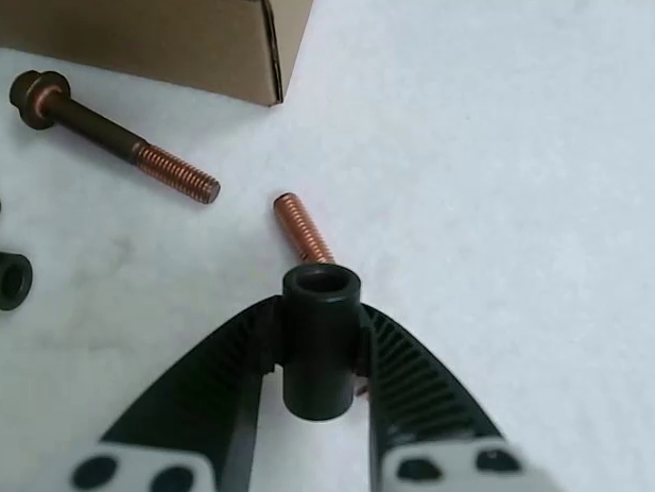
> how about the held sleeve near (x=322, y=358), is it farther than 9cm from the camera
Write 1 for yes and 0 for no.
1
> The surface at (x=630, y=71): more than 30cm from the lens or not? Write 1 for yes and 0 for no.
0
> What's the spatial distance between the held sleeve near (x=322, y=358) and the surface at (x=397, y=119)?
approximately 9.4cm
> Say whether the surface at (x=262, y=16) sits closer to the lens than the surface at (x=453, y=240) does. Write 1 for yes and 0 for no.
1
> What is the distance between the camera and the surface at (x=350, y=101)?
approximately 17.5cm
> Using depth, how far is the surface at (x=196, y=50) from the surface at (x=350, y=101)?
approximately 5.5cm
